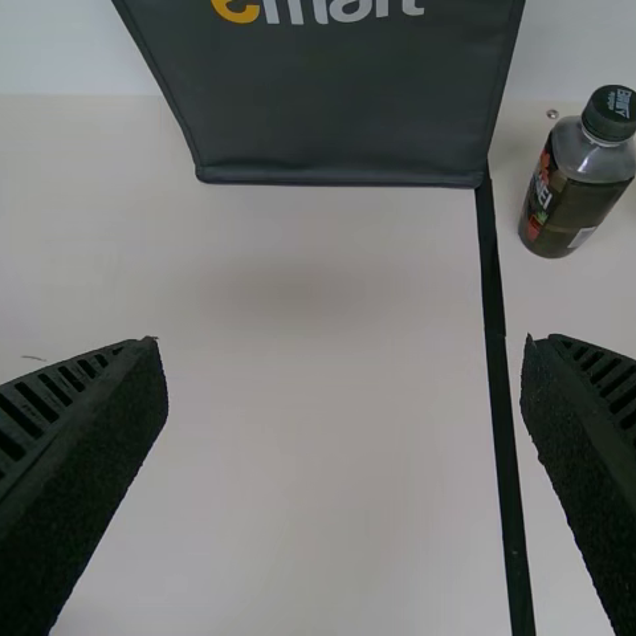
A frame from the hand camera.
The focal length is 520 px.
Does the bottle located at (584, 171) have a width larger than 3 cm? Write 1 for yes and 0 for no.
1
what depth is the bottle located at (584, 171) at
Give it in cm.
39.7
